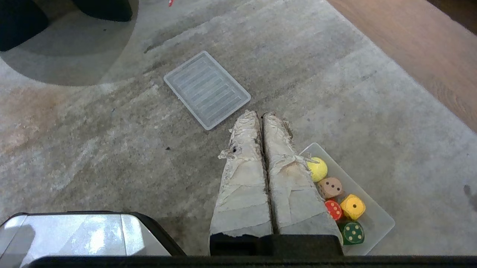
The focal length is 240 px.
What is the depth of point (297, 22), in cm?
91.0
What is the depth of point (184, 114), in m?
0.781
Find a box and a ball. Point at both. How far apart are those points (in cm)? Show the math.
Box: pixel (375, 219), depth ≈ 58.1 cm
Ball: pixel (317, 168), depth ≈ 62.1 cm
Offset in the image plane ≈ 17.7 cm
Depth offset = 62.1 - 58.1 = 4.0 cm
Total distance = sqrt(offset in the image plane^2 + depth offset^2) = sqrt(17.7^2 + 4.0^2) = 18.1 cm
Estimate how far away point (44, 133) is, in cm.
79.6
